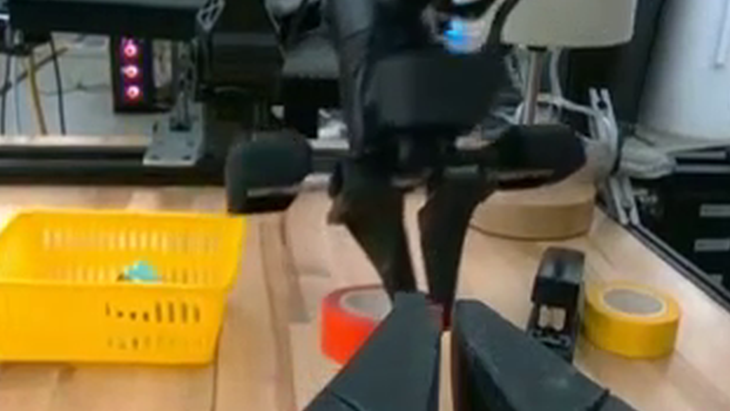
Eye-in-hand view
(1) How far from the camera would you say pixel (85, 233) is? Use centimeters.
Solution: 53.8 centimetres.
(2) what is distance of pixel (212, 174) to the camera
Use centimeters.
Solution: 78.1 centimetres.
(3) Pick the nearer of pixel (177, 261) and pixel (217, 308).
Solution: Pixel (217, 308).
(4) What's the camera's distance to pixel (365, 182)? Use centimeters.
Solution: 37.8 centimetres.
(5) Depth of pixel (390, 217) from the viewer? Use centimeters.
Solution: 38.3 centimetres.
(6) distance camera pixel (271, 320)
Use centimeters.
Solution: 51.5 centimetres.
